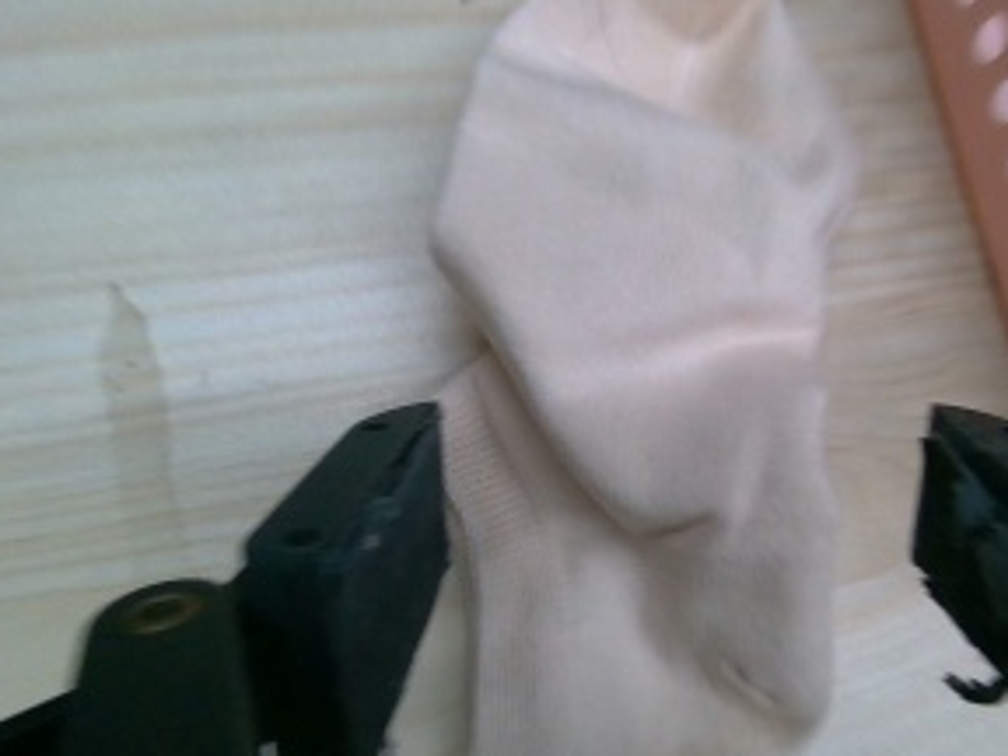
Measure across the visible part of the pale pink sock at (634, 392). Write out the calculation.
Physical size ~ 7.5 cm
Edges: (442, 392), (824, 392)
Size in pixels = 824 - 442 = 382 px
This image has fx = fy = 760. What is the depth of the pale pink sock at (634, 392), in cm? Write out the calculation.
Depth = focal length * physical size / size in pixels = 760 * 7.5 / 382 = 14.9 cm
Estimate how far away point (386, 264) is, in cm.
15.7
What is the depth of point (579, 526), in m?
0.146
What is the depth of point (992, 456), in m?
0.085
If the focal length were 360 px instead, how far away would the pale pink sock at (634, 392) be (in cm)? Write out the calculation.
Depth = focal length * physical size / size in pixels = 360 * 7.5 / 382 = 7.1 cm
